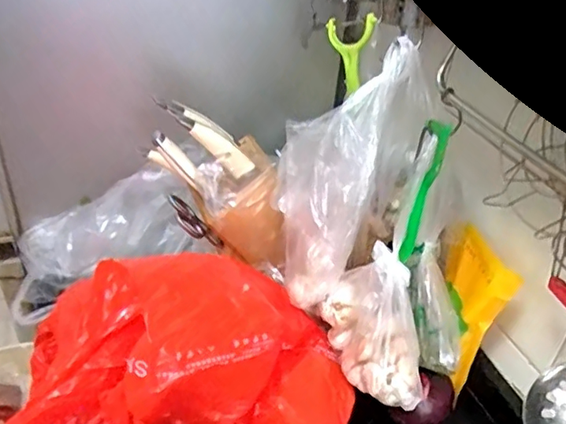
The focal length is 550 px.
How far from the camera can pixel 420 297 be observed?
60.4 centimetres

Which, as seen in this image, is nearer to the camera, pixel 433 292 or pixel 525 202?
pixel 525 202

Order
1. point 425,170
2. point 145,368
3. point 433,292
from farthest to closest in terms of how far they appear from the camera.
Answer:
point 433,292
point 425,170
point 145,368

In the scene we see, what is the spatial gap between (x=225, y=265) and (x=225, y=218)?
136mm

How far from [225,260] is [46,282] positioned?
1.285 feet

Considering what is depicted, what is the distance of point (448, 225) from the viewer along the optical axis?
1.986ft

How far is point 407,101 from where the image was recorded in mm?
551

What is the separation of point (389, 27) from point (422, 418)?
449mm

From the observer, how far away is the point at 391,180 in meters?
0.583

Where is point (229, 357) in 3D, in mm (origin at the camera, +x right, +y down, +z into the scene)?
(-49, 132, 497)

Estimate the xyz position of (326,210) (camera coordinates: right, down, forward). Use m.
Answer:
(0.046, -0.001, 0.572)

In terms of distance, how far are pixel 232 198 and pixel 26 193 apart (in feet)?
1.431

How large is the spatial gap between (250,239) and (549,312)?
1.179ft

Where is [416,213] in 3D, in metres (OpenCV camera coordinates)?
(0.132, 0.001, 0.540)

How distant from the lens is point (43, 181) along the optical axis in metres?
0.898

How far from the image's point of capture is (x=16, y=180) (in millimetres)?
855

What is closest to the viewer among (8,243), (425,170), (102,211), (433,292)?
(425,170)

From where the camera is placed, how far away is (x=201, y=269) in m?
0.514

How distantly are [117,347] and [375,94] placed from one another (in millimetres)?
360

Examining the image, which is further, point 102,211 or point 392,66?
point 102,211

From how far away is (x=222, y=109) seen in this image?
93.9 centimetres

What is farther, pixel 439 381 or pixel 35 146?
pixel 35 146

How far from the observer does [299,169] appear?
0.598 m
